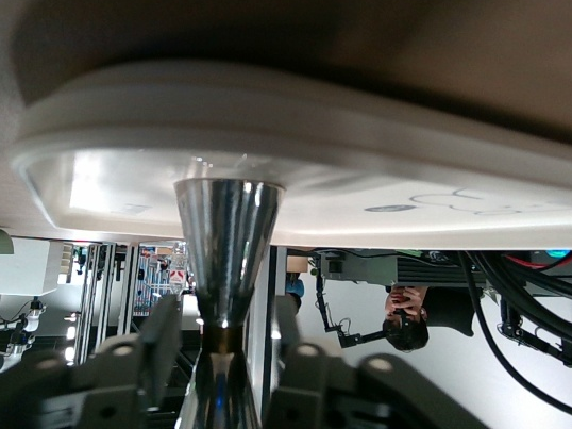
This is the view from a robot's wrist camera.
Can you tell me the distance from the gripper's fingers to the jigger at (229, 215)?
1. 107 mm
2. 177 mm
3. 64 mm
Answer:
3. 64 mm
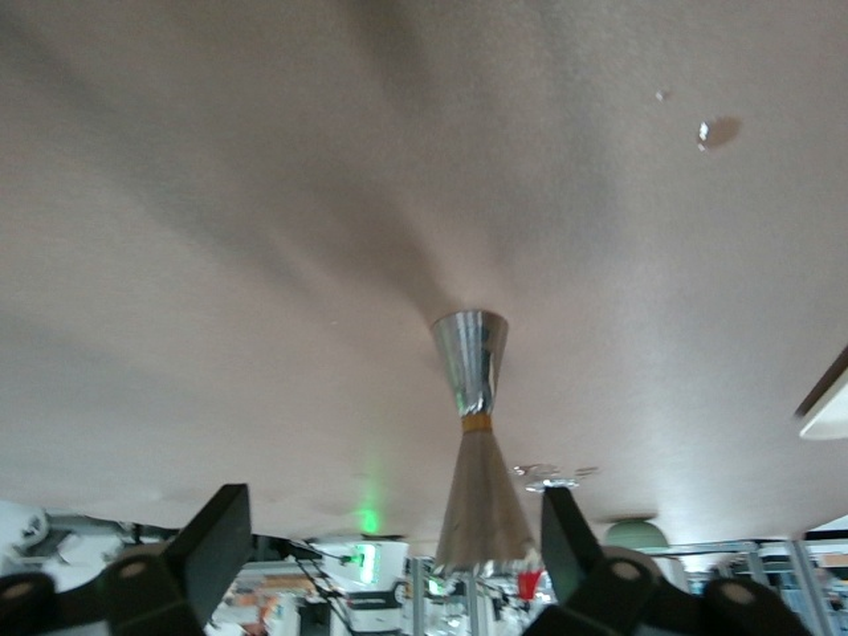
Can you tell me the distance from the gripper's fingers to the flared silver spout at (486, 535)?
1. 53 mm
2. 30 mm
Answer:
1. 53 mm
